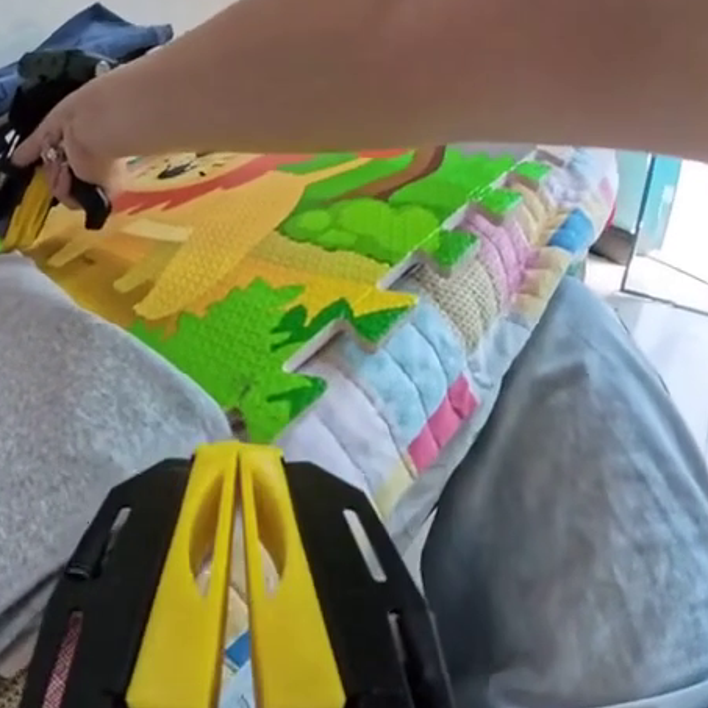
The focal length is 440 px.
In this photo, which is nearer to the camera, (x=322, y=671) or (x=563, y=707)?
(x=322, y=671)

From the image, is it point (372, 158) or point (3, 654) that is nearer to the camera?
point (3, 654)

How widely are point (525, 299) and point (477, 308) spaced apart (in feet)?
0.242

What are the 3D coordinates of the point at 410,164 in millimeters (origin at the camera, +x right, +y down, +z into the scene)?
(63, -193, 441)

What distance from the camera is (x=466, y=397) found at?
34.1 centimetres

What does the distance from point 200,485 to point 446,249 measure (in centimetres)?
28.1

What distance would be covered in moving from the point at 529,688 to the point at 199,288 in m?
0.417

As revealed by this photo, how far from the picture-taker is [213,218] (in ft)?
1.342

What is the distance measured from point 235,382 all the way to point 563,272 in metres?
0.331

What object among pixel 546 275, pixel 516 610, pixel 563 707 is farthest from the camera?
pixel 546 275

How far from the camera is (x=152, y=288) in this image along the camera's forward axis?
1.088 feet

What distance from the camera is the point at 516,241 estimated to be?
1.260 feet

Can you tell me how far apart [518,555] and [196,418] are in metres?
0.304

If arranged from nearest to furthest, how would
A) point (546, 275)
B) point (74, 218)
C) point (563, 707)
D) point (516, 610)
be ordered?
point (563, 707) → point (516, 610) → point (546, 275) → point (74, 218)

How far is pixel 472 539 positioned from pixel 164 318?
0.334m

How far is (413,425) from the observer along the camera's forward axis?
0.966 feet

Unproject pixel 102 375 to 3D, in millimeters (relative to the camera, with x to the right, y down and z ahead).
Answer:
(-137, 8, 215)

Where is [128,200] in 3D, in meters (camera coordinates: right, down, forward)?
(-0.286, -0.216, 0.525)

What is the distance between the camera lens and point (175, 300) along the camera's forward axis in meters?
0.312

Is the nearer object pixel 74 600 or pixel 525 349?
pixel 74 600

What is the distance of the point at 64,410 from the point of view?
0.200 meters

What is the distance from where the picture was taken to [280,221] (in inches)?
14.89

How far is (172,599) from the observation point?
6.5 cm
